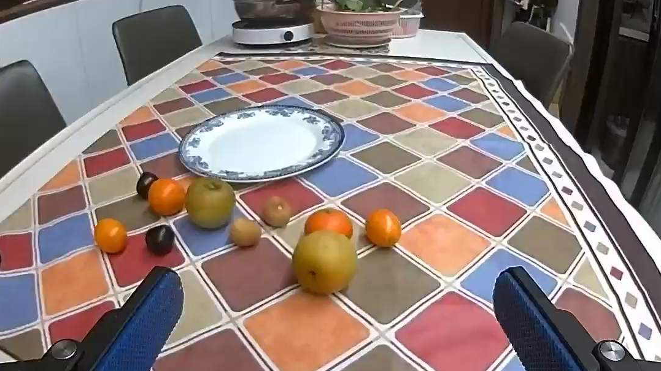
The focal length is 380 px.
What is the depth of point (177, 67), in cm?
87.2
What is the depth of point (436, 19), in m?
2.470
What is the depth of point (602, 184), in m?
0.408
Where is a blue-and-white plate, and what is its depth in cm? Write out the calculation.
Pixel: (262, 142)
Endpoints: (178, 157), (343, 129)
Apparent size = √((343 - 178)² + (157 - 129)²) = 167 px
Real size ≈ 21.8 cm
Distance = focal length × real size / apparent size = 380 × 21.8 / 167 = 49.6 cm
